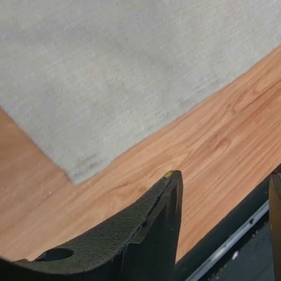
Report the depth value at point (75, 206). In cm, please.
around 28.2 cm
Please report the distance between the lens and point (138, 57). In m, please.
around 0.265 m
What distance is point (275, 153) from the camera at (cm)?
around 32.9 cm
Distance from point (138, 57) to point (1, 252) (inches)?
around 6.0 in
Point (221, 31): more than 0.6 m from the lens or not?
no
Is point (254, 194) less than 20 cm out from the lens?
no
